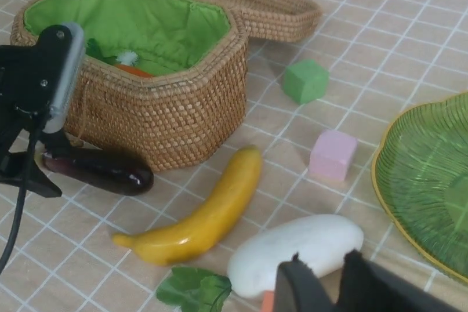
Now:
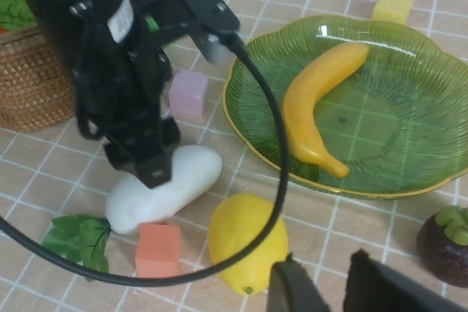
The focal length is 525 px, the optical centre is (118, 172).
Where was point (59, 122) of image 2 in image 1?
[189, 166]
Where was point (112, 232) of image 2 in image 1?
[232, 292]
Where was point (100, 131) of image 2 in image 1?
moved
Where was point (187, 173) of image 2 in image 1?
[323, 244]
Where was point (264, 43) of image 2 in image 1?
[425, 112]
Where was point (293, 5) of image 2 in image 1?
[462, 72]
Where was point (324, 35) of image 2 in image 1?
out of view
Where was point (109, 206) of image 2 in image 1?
[233, 264]
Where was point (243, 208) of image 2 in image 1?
hidden
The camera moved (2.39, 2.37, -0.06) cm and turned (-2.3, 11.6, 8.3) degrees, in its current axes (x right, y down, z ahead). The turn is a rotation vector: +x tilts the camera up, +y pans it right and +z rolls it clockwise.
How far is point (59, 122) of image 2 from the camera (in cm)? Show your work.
Same point in image 1: (189, 166)
Lens distortion: small
With the camera's turn undone = (189, 166) rotated by (2.3, -11.6, -8.3) degrees = (79, 143)
Shift in y = 143 - 122 = 21 px
Pixels from centre = 143 - 172 = -29 px
Depth = (focal length * move down - pixels from centre * move ahead) / shift = (525 * 2.37 - (-29) * (-0.06)) / 21 = (1244.25 - 1.74) / 21 = 1242.51 / 21 = 59.2 cm
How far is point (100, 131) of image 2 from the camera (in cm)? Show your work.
Same point in image 1: it moved, so can't triangulate
Estimated depth: about 37.3 cm
